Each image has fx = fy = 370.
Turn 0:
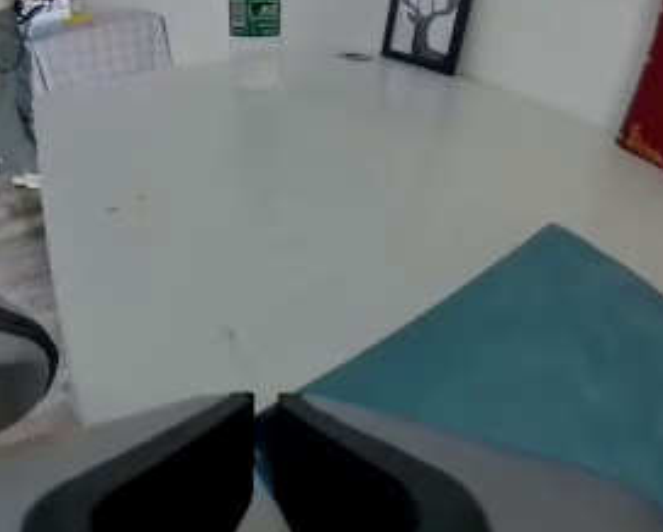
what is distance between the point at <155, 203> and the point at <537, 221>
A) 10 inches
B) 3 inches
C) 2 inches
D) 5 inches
A)
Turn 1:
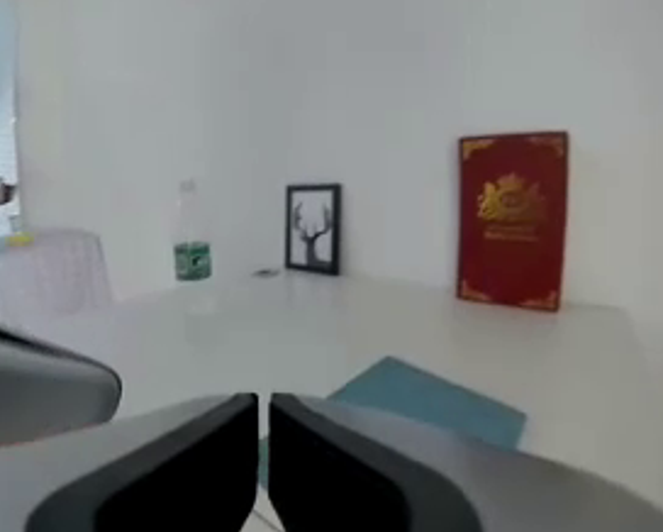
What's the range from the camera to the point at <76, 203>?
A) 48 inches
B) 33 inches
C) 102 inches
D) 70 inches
D)
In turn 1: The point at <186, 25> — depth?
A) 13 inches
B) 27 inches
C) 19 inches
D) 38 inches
D)
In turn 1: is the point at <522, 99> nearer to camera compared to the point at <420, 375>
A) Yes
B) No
B)
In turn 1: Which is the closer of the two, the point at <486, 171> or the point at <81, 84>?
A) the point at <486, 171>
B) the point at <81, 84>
A)
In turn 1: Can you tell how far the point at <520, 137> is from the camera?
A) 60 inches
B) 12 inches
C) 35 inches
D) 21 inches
D)
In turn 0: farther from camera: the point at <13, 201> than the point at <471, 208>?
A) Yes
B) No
A)
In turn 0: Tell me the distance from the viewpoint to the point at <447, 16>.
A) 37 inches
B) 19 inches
B)
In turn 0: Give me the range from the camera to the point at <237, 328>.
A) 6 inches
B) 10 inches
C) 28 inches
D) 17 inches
A)
